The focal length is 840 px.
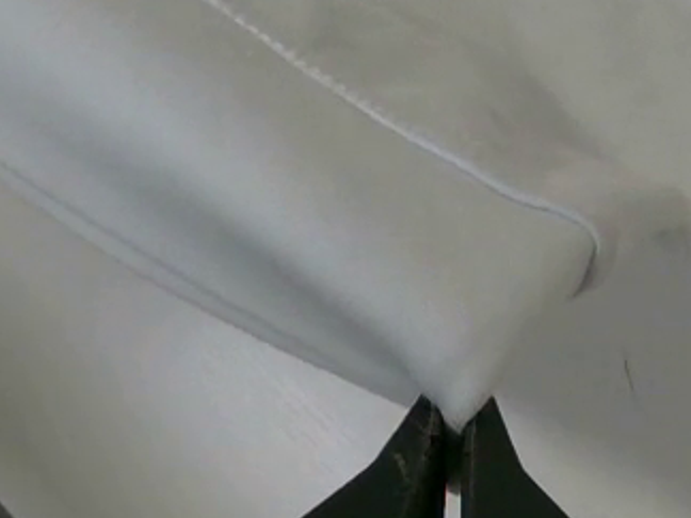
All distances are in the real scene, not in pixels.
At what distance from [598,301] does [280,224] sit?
0.631ft

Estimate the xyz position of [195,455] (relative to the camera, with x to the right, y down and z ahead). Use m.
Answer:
(-0.066, 0.088, 0.388)

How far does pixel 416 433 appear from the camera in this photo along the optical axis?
0.12m

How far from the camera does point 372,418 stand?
0.35 m

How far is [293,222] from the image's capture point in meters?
0.16

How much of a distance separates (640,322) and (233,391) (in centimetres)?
18.1

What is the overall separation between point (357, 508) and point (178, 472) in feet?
1.04

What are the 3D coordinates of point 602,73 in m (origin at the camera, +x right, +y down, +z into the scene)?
(0.101, -0.073, 0.322)

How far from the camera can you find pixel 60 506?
1.371 ft

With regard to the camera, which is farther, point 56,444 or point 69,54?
point 56,444

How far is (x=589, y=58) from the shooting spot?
0.33 m

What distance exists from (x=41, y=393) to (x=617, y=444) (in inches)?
10.87

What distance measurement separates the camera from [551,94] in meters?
0.33

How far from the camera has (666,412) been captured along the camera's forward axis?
299 millimetres

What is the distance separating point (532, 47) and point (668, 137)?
0.219 ft

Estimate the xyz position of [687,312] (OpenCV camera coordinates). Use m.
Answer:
(0.128, 0.020, 0.298)

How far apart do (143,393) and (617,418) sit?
0.22 m

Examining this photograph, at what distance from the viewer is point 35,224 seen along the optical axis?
0.44m

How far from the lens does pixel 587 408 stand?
0.31m
